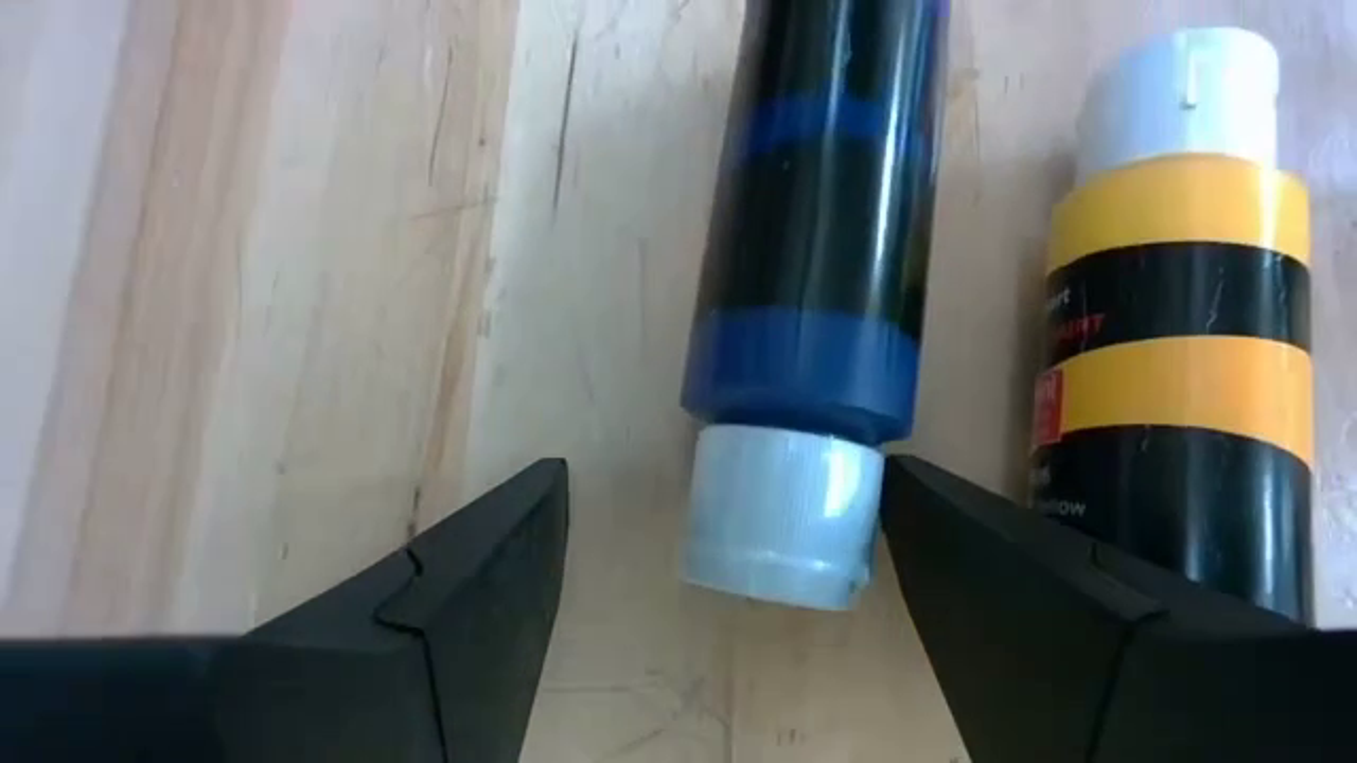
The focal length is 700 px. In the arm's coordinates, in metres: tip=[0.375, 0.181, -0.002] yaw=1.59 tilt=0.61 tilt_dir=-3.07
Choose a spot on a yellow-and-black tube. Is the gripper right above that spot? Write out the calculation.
Yellow-and-black tube: pixel (1175, 405)
Going straight down, the gripper lands at: (738, 497)
Error right in the picture ≈ 0.055 m
Error up in the picture ≈ 0.010 m
Picture right, in the arm's axes = (cos(yaw), sin(yaw)) = (cos(1.59), sin(1.59)) = (-0.019, 1.000)
Picture up, in the arm's axes = (-sin(yaw), cos(yaw)) = (-1.000, -0.019)
Move = error right * picture right + error up * picture up = 0.055 * (-0.019, 1.000) + 0.010 * (-1.000, -0.019) = (-0.011, 0.055) m
Goal = tip + move = (0.375, 0.181) + (-0.011, 0.055) = (0.364, 0.236) m
Length of the move = sqrt((-0.011)^2 + 0.055^2) = 0.056 m
Lined up (within 0.02 m)? 0.056 >= 0.02, so no
